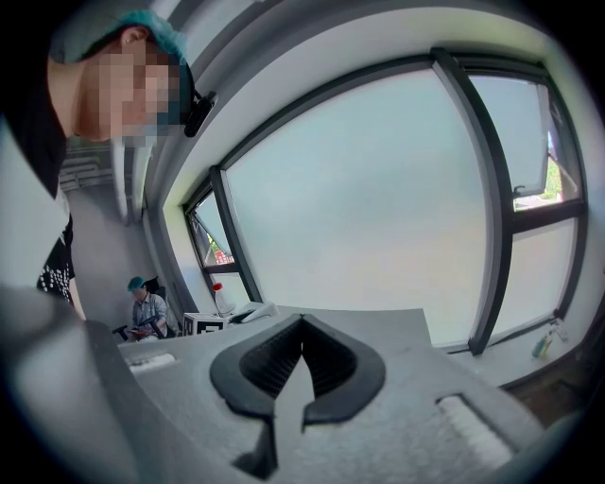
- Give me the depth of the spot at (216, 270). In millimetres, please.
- 1422 millimetres
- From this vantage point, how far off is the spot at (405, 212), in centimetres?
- 59.7 centimetres
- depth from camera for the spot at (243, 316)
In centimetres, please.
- 36.9 centimetres
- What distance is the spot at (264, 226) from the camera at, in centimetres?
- 103.4 centimetres
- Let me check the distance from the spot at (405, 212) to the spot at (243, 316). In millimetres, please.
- 783 millimetres
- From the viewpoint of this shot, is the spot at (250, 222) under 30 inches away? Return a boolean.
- false
